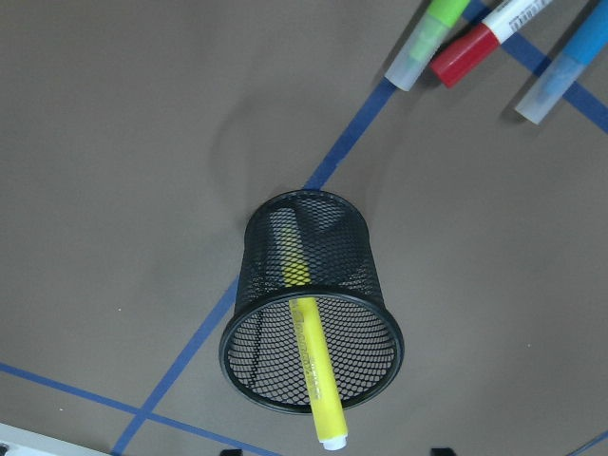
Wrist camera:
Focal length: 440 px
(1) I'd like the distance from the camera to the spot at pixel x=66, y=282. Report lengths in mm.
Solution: 307
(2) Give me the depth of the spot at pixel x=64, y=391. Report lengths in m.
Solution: 0.374
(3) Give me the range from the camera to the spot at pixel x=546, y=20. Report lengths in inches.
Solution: 8.7
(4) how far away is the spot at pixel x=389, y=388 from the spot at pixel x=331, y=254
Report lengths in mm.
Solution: 211
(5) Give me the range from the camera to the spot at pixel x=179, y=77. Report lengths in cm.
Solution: 23.1
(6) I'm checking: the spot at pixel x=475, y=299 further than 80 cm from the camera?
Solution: nope
